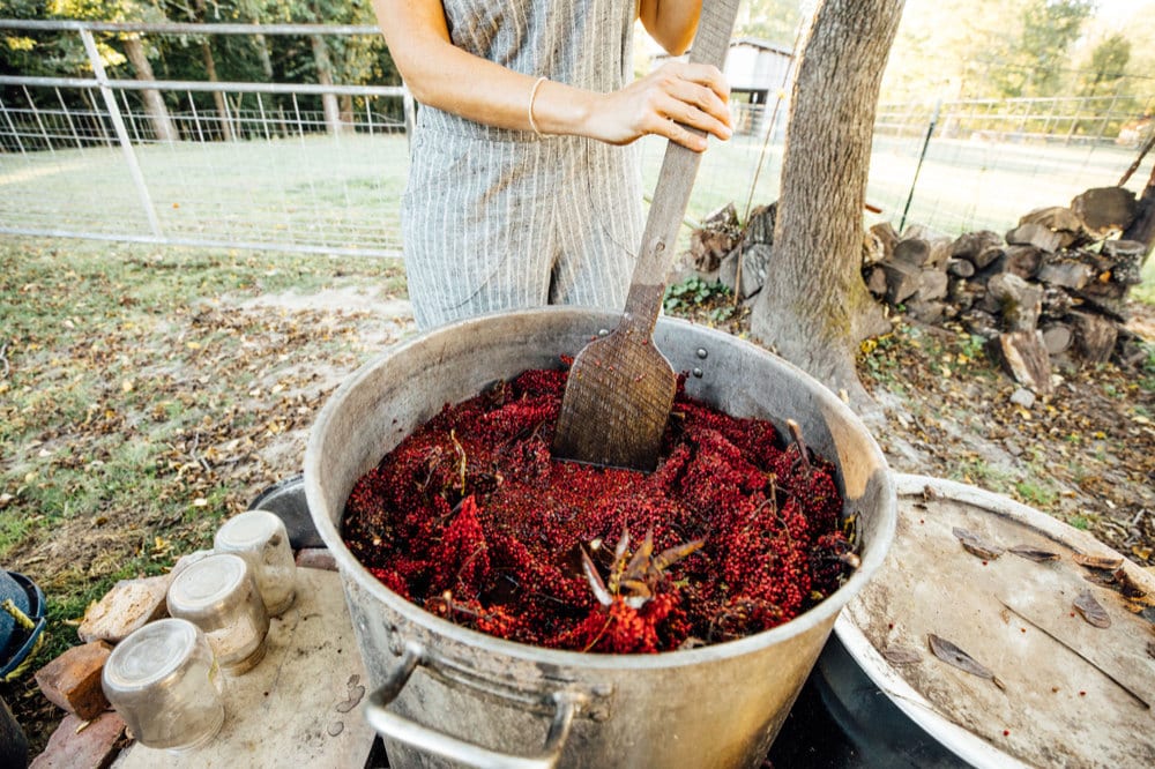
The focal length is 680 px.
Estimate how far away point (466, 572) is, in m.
0.486
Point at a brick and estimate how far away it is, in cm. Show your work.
Position in the image: (125, 610)
Edge pixels: (80, 636), (171, 579)
Apparent size = √((171 - 80)² + (636 - 579)²) = 107 px
Physical size ≈ 11.6 cm
Depth = focal length · physical size / apparent size = 680 · 11.6 / 107 = 73.7 cm
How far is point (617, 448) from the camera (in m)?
0.640
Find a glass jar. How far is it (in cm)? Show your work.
Position in the image: (166, 685)
Edge pixels: (141, 627), (194, 747)
Apparent size = √((194 - 141)² + (747 - 627)²) = 131 px
Physical size ≈ 11.7 cm
Depth = focal length · physical size / apparent size = 680 · 11.7 / 131 = 60.7 cm
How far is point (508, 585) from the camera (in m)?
0.499
